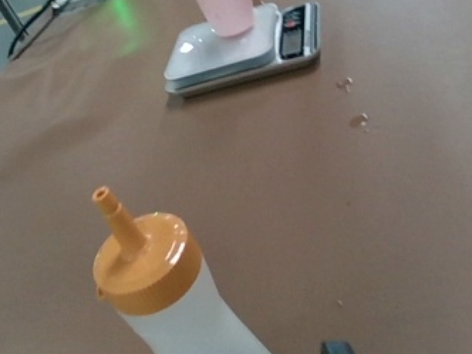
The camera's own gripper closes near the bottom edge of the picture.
The gripper tips — how far from the bottle?
[A] 14 in
[B] 5 in
[C] 8 in
Answer: B
